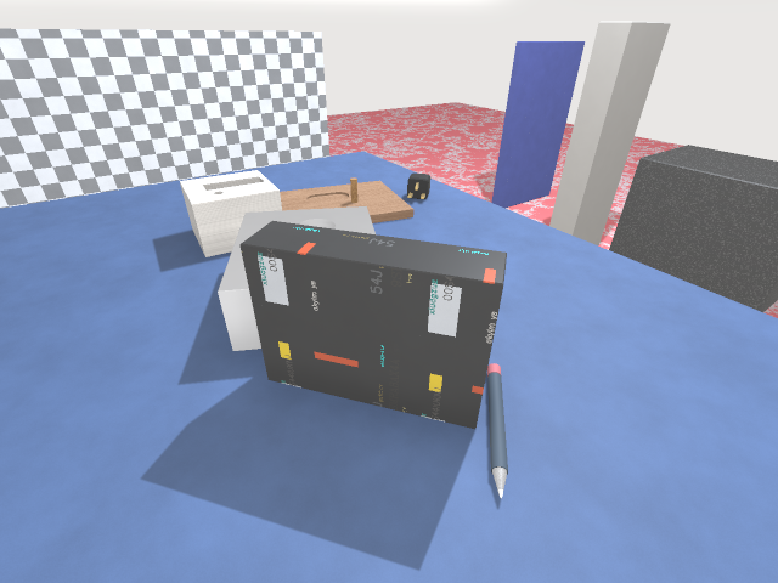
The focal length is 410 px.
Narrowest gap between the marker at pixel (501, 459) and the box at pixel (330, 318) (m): 0.005 metres
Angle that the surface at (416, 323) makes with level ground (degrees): 90°
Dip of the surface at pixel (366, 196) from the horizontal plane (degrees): 0°
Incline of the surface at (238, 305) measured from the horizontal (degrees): 90°
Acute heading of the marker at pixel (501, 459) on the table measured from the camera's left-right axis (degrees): 80°
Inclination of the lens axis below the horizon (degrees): 33°
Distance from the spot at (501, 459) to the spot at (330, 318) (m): 0.150 metres
